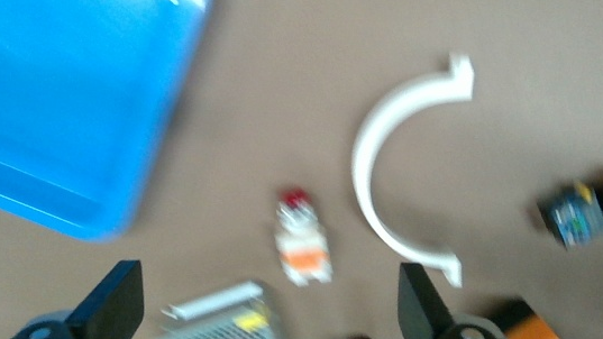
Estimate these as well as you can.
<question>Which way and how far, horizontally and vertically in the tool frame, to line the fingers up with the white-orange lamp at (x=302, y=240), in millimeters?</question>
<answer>14 mm right / 59 mm down.</answer>
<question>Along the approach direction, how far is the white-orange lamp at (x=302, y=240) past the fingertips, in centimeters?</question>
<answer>Approx. 20.6 cm.</answer>
